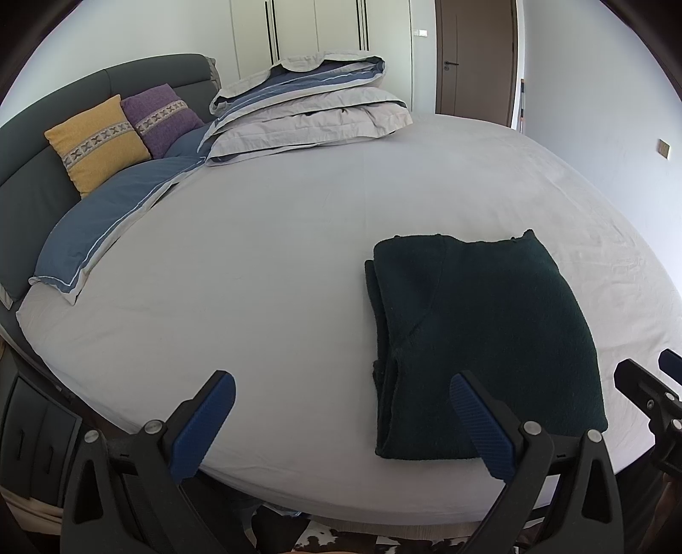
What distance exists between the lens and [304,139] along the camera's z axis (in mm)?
721

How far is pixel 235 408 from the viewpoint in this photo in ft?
0.70

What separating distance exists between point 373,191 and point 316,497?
49.4 centimetres

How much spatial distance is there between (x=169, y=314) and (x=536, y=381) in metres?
0.43

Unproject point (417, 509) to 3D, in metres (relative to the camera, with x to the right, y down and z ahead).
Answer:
(0.061, 0.173, 0.146)

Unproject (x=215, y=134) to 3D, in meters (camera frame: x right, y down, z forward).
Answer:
(-0.453, -0.569, 0.736)

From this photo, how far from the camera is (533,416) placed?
155 mm

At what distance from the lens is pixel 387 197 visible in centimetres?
46.4

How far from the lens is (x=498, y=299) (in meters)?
0.23

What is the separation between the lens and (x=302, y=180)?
54.8 cm

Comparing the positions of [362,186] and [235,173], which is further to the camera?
[235,173]

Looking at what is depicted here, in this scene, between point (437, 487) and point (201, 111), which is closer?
point (437, 487)

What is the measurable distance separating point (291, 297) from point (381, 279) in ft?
0.36

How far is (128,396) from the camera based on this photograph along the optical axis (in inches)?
8.41

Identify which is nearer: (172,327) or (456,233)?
(172,327)

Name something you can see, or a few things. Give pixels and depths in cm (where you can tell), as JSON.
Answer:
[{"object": "dark green knitted garment", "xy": [482, 336], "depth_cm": 21.0}, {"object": "blue pillow", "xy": [107, 221]}, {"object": "dark headboard", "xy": [51, 106]}, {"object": "pale grey bed sheet", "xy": [256, 264], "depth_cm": 35.4}]

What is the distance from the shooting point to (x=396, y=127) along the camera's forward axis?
0.69 meters

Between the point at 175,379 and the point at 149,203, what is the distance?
66.1cm
